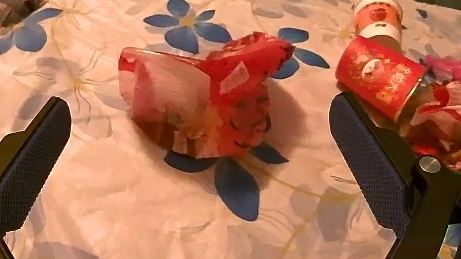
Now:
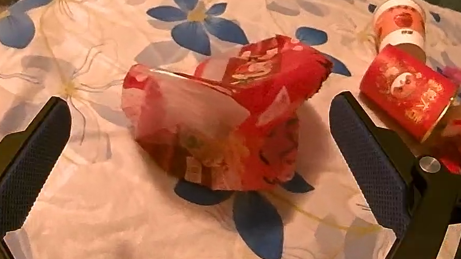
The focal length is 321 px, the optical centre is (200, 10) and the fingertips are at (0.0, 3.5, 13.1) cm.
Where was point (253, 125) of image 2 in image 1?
[219, 93]
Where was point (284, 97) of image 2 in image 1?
[242, 71]
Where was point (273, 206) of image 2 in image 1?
[250, 174]
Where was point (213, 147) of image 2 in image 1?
[195, 122]
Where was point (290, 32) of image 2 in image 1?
[273, 32]
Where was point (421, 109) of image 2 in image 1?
[390, 90]
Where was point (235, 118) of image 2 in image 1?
[206, 90]
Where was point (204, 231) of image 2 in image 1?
[189, 193]
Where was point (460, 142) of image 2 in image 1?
[431, 126]
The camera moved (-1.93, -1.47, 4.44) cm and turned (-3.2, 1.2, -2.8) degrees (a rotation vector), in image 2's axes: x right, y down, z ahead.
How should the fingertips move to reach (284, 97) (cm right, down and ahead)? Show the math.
Match in image 1: (242, 71)
Lens distortion: small
Corrected for the turn = (242, 71) rotated by (3.2, -1.2, 2.8) degrees = (232, 54)
Disparity in x = 232 - 284 = -52 px
Pixels from centre = 232 - 200 = 32 px
Depth = (focal length * move right - pixels from centre * move ahead) / disparity = (321 * (-1.93) - 32 * 4.44) / (-52) = (-619.53 - 142.08) / (-52) = -761.61 / (-52) = 14.6 cm
Right of the camera ≈ 4.1 cm
Down from the camera ≈ 4.2 cm
From the fingertips = (right, down, depth) - fingertips = (4.1, 4.2, 14.6) - (0.0, 3.5, 13.1) = (4.1, 0.7, 1.5) cm
Is that point where the fingertips would close? maybe
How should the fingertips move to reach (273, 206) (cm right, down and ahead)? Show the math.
Match in image 1: (250, 174)
Lens distortion: too large to triangulate
Depth ≈ 16.9 cm
Right of the camera ≈ 4.6 cm
Down from the camera ≈ 12.2 cm
From the fingertips = (right, down, depth) - fingertips = (4.6, 12.2, 16.9) - (0.0, 3.5, 13.1) = (4.6, 8.7, 3.8) cm
Is that point where the fingertips would close? no
